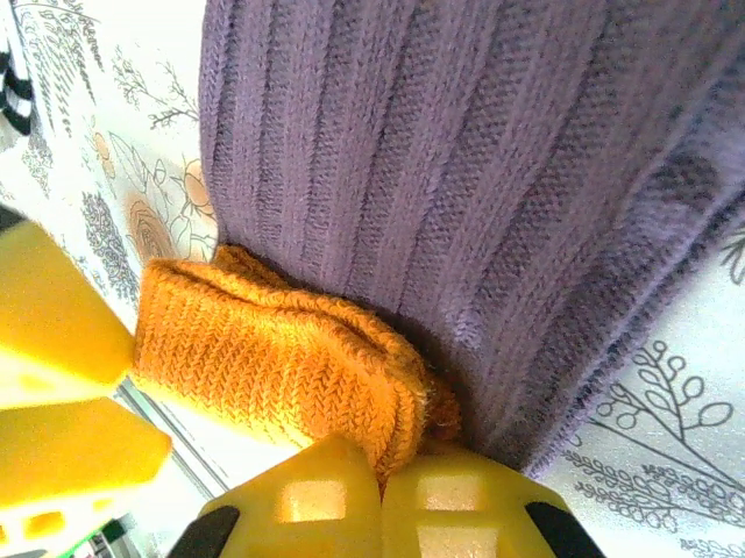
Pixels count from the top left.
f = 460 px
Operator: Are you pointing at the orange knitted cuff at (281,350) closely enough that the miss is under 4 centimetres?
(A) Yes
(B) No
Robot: A
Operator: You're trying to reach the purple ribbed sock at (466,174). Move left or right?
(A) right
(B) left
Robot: A
